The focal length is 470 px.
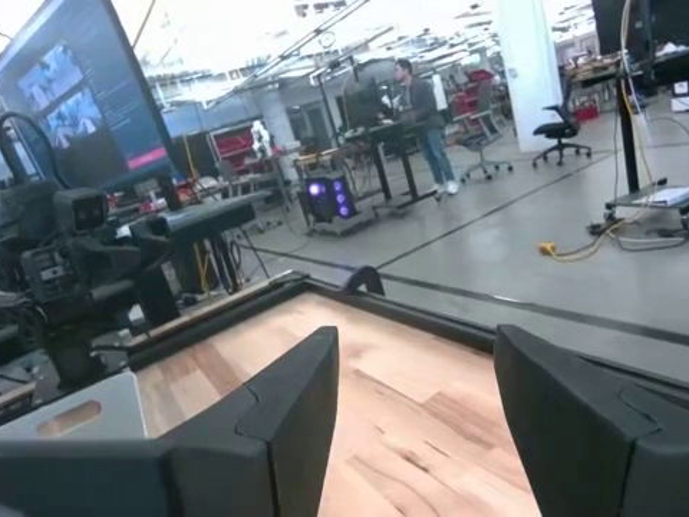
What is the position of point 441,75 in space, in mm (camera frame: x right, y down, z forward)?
(1178, -2212, 5546)

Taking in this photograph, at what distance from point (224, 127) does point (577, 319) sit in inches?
176.97

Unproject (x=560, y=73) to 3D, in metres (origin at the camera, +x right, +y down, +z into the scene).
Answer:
(2.453, -2.092, 5.103)

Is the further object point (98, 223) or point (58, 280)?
point (98, 223)

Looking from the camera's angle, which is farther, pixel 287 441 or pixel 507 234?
pixel 507 234

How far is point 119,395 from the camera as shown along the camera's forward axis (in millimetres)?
472

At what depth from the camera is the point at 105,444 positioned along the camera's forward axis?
0.119ft

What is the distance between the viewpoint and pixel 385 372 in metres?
0.49

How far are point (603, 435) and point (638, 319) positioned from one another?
2279 mm

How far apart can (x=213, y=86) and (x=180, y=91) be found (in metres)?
0.36

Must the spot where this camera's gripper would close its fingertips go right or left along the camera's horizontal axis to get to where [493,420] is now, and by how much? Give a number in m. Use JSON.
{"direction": "right", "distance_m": 0.104}

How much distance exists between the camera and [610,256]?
8.608ft

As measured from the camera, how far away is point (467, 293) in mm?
2745

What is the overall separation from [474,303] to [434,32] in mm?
4071

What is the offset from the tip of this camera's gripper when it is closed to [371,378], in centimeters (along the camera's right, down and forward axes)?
(1.2, 10.7, 37.9)

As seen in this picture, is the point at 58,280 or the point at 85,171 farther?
the point at 85,171

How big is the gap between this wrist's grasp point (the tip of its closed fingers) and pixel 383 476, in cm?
28.2

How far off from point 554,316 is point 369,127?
370.6 cm

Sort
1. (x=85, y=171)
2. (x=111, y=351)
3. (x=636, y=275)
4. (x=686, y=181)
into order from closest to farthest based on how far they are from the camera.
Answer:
(x=111, y=351)
(x=85, y=171)
(x=636, y=275)
(x=686, y=181)

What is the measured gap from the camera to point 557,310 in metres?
2.23

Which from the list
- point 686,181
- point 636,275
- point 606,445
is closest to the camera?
point 606,445

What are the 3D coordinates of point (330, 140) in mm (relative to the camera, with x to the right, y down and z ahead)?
(-155, -1441, 5679)

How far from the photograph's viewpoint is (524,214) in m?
3.91

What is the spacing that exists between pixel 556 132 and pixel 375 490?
5635mm

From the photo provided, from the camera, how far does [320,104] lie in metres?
5.64

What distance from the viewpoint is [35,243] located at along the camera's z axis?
0.59 meters

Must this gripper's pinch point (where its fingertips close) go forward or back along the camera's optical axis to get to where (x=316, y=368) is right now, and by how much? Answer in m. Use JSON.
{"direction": "back", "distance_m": 0.026}
